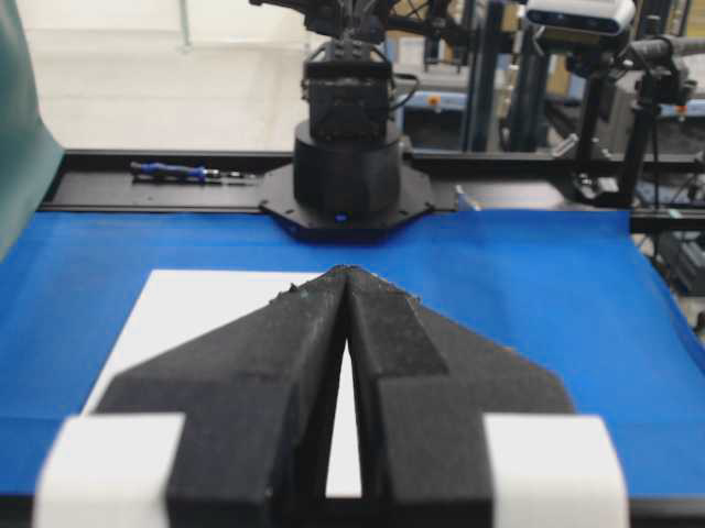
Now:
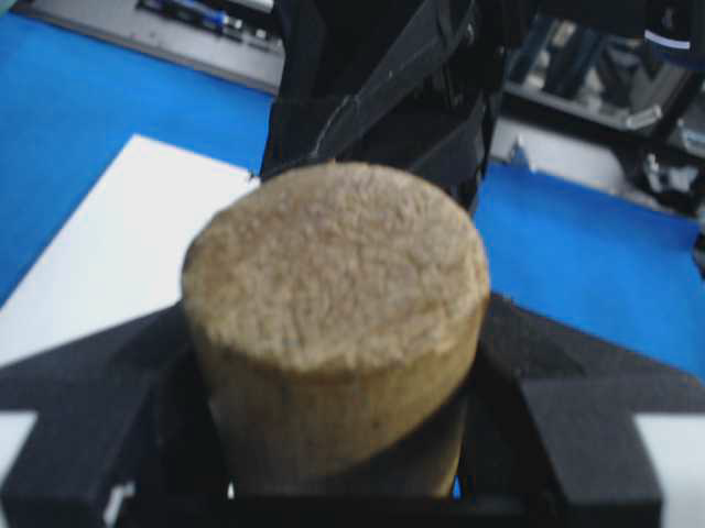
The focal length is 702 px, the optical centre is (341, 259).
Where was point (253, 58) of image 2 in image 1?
[234, 193]
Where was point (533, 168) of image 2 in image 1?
[478, 208]
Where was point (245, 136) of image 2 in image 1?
[239, 249]
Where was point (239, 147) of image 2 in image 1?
[238, 257]
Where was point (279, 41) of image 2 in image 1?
[251, 175]
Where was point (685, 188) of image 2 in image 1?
[615, 188]
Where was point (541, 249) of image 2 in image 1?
[498, 266]
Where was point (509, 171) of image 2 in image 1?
[458, 215]
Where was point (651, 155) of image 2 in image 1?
[583, 174]
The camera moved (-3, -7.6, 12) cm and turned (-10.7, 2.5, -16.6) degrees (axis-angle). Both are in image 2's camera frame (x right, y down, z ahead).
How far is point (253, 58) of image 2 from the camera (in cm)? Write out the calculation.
In image 1: (234, 193)
Lens distortion: small
Corrected for the turn = (234, 193) rotated by (10.7, -2.5, 16.6) degrees = (242, 23)
Shift in y = 23 - 58 = -35 px
Pixels from centre = 23 - 259 = -236 px
Depth = (focal length × move down - pixels from centre × move ahead) / shift = (702 × (-7.6) - (-236) × 12) / (-35) = (-5335.2 - (-2832)) / (-35) = -2503.2 / (-35) = 71.5 cm
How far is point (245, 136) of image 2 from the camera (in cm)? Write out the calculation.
In image 1: (239, 249)
Lens distortion: small
Corrected for the turn = (239, 249) rotated by (10.7, -2.5, 16.6) degrees = (232, 83)
Shift in y = 83 - 136 = -53 px
Pixels from centre = 83 - 259 = -176 px
Depth = (focal length × move down - pixels from centre × move ahead) / shift = (702 × (-7.6) - (-176) × 12) / (-53) = (-5335.2 - (-2112)) / (-53) = -3223.2 / (-53) = 60.8 cm
